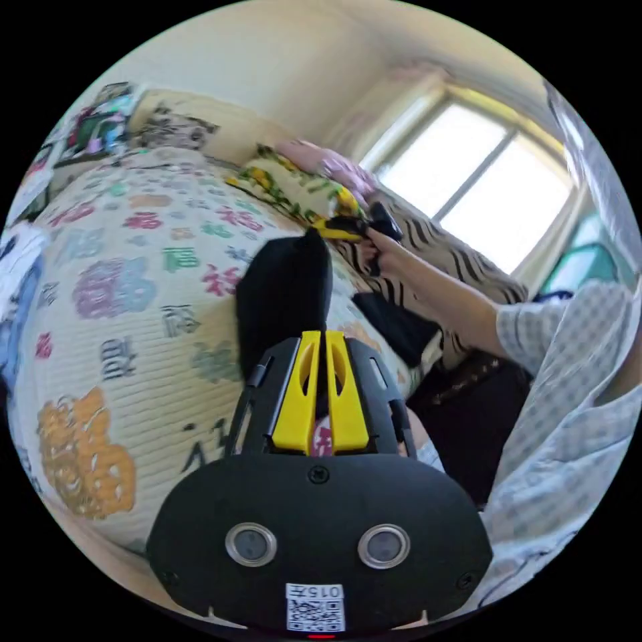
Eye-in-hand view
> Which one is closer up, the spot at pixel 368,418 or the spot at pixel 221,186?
spot at pixel 368,418
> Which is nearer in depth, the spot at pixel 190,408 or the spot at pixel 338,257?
spot at pixel 190,408
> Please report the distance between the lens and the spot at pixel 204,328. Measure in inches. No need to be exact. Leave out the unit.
11
